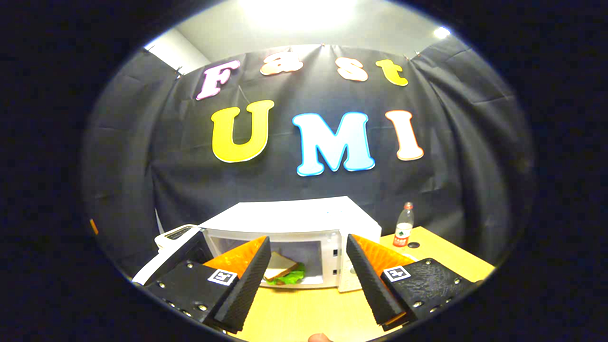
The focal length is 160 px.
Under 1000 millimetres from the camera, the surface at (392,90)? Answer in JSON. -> {"result": true}
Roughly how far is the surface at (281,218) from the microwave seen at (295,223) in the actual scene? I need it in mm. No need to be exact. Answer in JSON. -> {"result_mm": 62}
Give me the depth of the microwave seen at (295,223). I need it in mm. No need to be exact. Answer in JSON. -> {"result_mm": 314}
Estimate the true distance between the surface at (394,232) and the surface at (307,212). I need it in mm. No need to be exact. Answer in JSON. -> {"result_mm": 502}
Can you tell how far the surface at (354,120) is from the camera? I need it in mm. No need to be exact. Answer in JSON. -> {"result_mm": 634}
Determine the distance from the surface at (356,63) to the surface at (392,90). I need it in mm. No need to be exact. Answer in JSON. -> {"result_mm": 278}
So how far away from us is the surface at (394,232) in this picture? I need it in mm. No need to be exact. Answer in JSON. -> {"result_mm": 596}
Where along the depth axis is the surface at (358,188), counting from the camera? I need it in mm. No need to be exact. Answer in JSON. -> {"result_mm": 623}
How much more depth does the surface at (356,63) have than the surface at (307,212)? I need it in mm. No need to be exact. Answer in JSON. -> {"result_mm": 231}
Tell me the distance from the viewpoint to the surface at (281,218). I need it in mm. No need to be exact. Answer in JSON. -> {"result_mm": 364}
